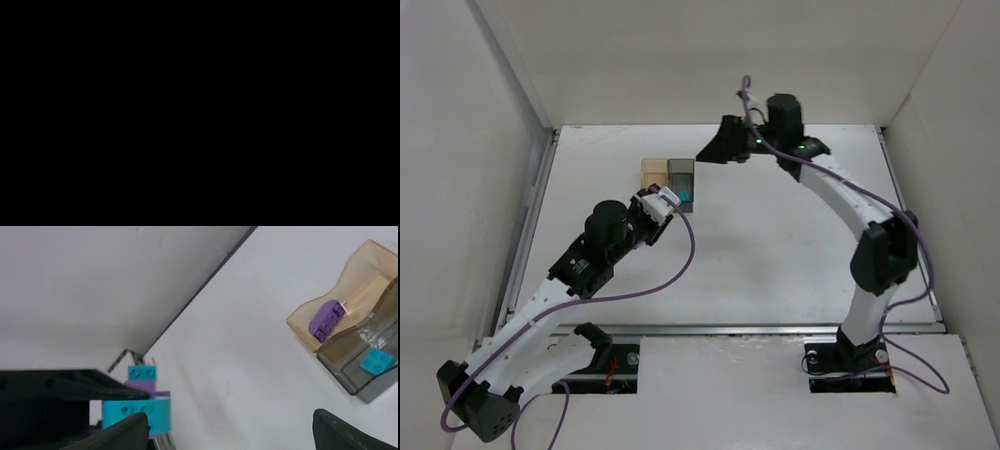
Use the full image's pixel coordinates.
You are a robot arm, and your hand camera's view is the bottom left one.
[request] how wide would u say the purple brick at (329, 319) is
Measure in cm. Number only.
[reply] 3.5
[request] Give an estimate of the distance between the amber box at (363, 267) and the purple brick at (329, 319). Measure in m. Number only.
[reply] 0.089
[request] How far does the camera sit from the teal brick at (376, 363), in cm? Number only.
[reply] 39.7
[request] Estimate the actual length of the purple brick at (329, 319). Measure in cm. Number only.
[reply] 6.3
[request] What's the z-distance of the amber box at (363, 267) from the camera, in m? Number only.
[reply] 0.441
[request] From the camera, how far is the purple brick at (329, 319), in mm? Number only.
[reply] 454
